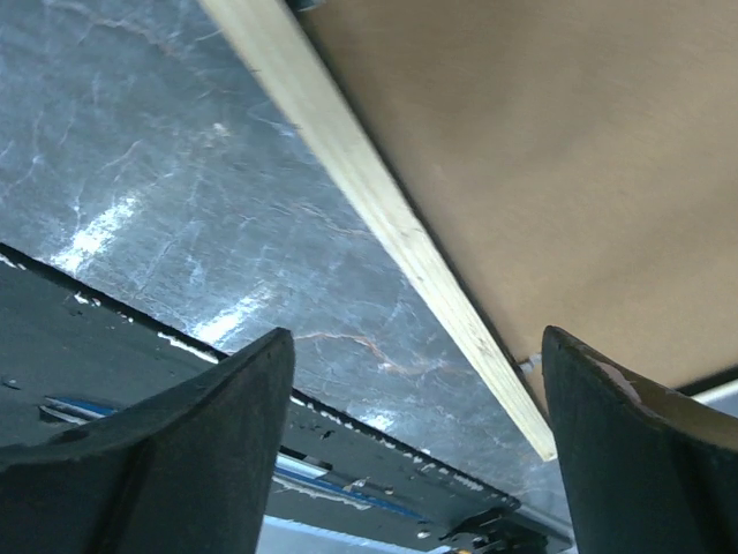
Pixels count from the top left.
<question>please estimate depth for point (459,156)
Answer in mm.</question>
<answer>168</answer>
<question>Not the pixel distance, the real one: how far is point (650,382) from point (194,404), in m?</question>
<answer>0.088</answer>
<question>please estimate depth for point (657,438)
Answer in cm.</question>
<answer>7.1</answer>
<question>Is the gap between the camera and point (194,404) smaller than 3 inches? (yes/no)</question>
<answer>no</answer>
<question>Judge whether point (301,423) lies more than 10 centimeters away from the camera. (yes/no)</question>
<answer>yes</answer>
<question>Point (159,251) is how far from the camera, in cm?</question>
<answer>18.3</answer>
